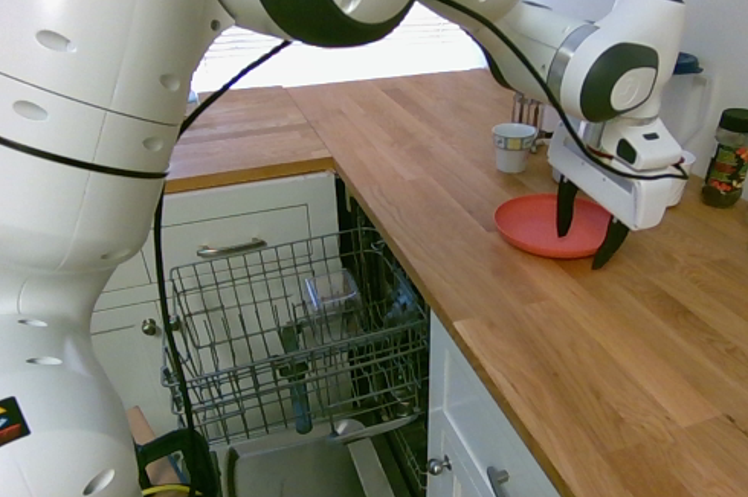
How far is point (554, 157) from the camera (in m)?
0.850
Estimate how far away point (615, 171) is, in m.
0.744
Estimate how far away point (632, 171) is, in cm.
70.2
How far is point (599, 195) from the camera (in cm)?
77.8
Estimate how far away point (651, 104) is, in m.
0.695
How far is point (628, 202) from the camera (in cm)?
73.1
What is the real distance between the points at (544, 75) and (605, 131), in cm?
12.0
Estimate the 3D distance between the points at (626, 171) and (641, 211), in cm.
5.0
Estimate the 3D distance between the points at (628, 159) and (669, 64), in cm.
11.0
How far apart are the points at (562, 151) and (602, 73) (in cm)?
23.2
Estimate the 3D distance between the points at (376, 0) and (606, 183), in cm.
51.6
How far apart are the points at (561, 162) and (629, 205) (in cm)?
14.4
